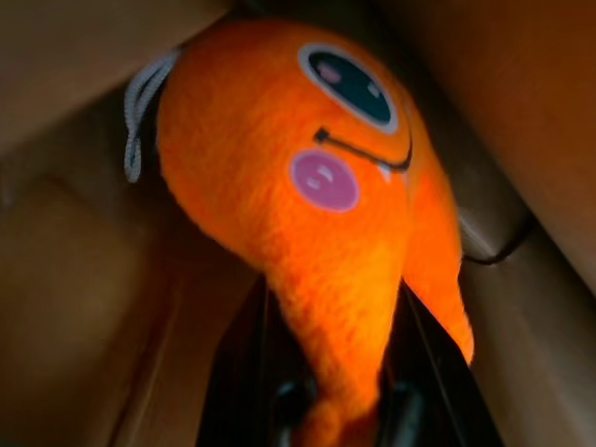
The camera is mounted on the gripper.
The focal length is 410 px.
### Which is at less depth: the surface at (386, 113) or the surface at (295, 198)?
the surface at (295, 198)

### Which would the camera see as farther away: the surface at (332, 52) or the surface at (440, 416)?
the surface at (332, 52)

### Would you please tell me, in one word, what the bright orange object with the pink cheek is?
Toy

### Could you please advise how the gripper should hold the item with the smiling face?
Please grip it gently but securely, as it looks soft and could squash or slip.

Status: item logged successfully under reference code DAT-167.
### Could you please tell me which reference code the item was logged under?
The item was logged under reference code DAT-167.

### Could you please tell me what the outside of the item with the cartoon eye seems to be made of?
It seems to be made of a soft, fuzzy fabric.

### Estimate how far from the lens the orange plush toy at (308, 183) is. (Unit: metres)
0.071 metres

### How distant is the orange plush toy at (308, 183) from the surface at (244, 46) (metres)?
0.035 metres

